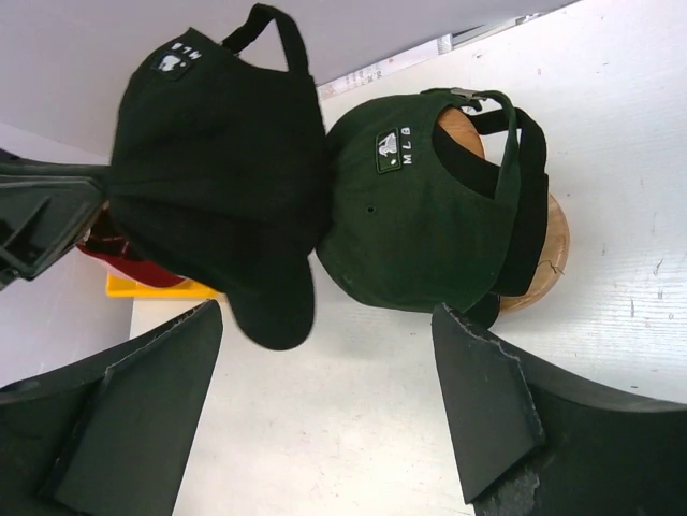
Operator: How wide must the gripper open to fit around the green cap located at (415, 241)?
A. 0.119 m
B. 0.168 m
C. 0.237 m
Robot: A
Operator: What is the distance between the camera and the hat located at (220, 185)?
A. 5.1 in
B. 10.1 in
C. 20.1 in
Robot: B
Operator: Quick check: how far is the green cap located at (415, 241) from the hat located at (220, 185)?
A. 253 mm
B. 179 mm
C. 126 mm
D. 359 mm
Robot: C
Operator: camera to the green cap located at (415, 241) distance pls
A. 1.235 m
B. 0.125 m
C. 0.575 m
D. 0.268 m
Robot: D
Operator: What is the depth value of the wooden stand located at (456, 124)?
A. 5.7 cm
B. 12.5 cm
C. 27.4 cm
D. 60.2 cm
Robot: C
